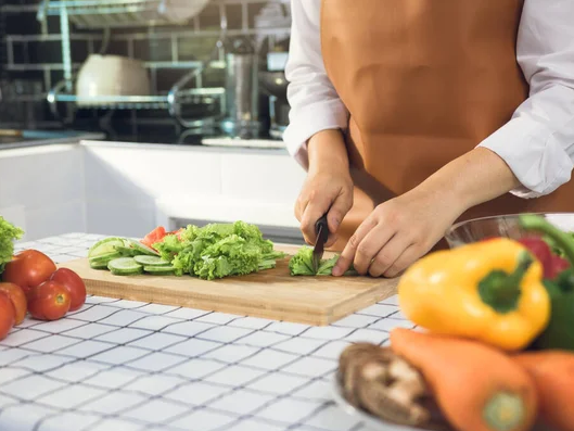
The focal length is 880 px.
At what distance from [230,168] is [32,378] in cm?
159

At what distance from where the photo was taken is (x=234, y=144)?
97.4 inches

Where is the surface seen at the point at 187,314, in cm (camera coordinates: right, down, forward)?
(-13, 13, 116)

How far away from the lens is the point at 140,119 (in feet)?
10.8

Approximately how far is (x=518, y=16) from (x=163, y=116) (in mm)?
2038

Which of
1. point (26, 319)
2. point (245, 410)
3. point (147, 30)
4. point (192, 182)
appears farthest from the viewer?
point (147, 30)

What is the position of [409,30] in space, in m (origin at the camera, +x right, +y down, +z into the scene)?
(0.20, -0.30, 1.46)

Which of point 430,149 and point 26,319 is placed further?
point 430,149

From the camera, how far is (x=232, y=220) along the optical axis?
2436 mm

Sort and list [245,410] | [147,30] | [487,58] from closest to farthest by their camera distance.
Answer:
[245,410], [487,58], [147,30]

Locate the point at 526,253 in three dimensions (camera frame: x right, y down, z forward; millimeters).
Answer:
(179, 28, 659)

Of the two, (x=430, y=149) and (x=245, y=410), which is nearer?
(x=245, y=410)

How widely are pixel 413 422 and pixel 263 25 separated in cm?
244

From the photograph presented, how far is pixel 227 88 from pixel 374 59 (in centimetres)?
145

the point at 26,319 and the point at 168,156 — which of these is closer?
the point at 26,319

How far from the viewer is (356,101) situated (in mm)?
1556

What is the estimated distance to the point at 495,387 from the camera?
61 cm

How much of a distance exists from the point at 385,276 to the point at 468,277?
0.61 meters

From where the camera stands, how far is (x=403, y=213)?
1.24 m

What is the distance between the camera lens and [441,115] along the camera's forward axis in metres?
1.48

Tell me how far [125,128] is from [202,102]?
0.29 meters

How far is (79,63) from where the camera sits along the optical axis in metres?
3.37

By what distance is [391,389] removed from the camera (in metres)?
0.66
